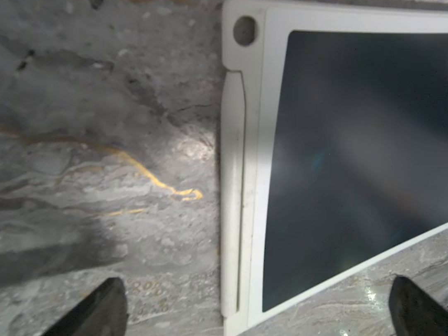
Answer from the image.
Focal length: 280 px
Question: Which side of the white drawing tablet do I put my fingers on to slide it closer to the gripper, left or right, in the camera view?
[A] left
[B] right
Answer: B

Question: As seen from the camera, a string stretched from the gripper to the white drawing tablet would run in which direction, left or right?
[A] right
[B] left
Answer: A

